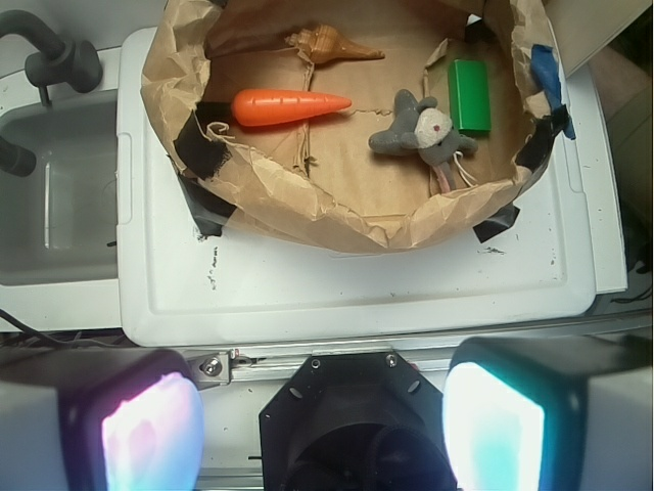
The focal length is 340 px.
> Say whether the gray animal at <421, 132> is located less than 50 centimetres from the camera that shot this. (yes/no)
yes
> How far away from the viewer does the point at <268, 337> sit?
27.3 centimetres
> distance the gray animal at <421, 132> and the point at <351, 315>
14.9 centimetres
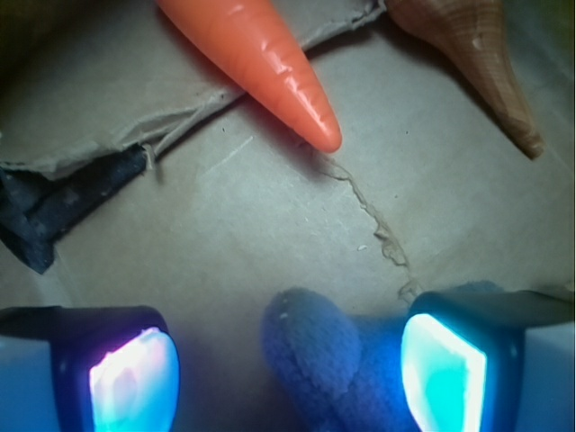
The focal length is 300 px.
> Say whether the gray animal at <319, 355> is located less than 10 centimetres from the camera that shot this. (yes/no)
yes
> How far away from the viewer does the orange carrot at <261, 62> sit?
7.2 centimetres
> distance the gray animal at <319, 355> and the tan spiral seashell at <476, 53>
9.8 centimetres
